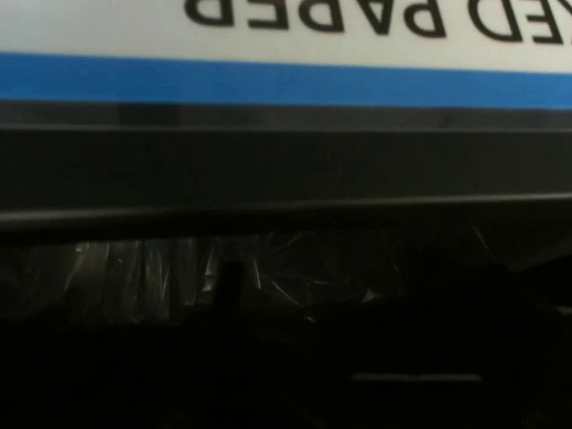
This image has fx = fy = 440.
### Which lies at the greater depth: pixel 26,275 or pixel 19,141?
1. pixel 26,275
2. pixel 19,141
1

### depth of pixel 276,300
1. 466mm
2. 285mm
1

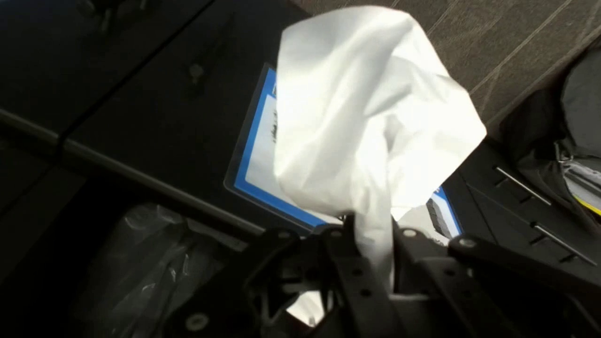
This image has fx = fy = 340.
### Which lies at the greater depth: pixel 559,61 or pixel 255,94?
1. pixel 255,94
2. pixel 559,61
2

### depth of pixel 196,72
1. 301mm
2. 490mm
1

